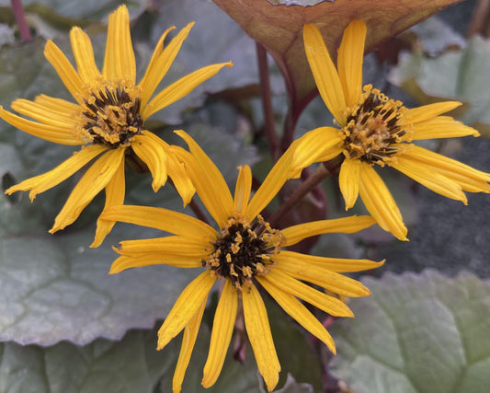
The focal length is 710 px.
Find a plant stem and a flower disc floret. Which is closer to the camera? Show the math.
Plant stem: pixel (267, 101), depth ~ 23.8 cm
Flower disc floret: pixel (244, 250), depth ~ 19.7 cm
Compare the depths: 19.7 < 23.8
Closer: flower disc floret
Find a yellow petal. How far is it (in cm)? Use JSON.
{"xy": [160, 220], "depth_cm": 18.1}
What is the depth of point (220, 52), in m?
0.308
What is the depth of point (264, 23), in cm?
19.4
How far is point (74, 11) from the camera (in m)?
0.309
